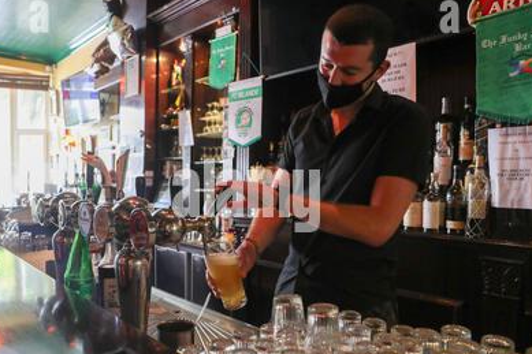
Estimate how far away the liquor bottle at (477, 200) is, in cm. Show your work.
Edges: (477, 153), (477, 238)
Real size ≈ 37.8 cm
Size in pixels = 238 − 153 = 85 px
Focal length ≈ 460 px
Depth = focal length × real size ÷ size in pixels = 460 × 37.8 ÷ 85 = 204.6 cm
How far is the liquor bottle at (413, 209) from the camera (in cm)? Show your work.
Edges: (417, 192), (416, 229)
Real size ≈ 18.5 cm
Size in pixels = √((417 − 416)² + (229 − 192)²) = 37 px
Depth = focal length × real size ÷ size in pixels = 460 × 18.5 ÷ 37 = 230.0 cm
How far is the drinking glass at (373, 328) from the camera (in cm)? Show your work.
Edges: (362, 323), (387, 323)
Real size ≈ 4.8 cm
Size in pixels = 387 − 362 = 25 px
Depth = focal length × real size ÷ size in pixels = 460 × 4.8 ÷ 25 = 88.3 cm
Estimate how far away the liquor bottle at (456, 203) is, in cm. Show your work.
Edges: (456, 164), (454, 233)
Real size ≈ 32.0 cm
Size in pixels = √((456 − 454)² + (233 − 164)²) = 69 px
Depth = focal length × real size ÷ size in pixels = 460 × 32.0 ÷ 69 = 213.3 cm
